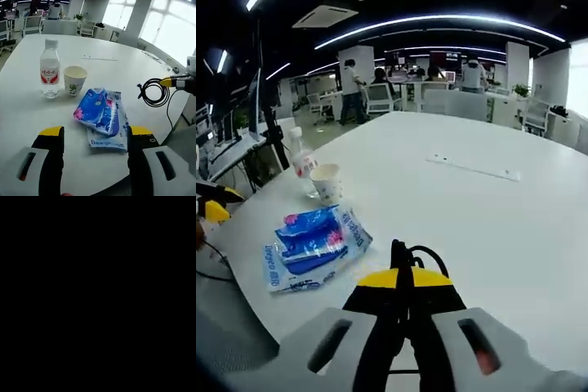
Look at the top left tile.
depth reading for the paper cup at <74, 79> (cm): 26.2
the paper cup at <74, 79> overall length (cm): 9.6
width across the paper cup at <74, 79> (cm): 6.1
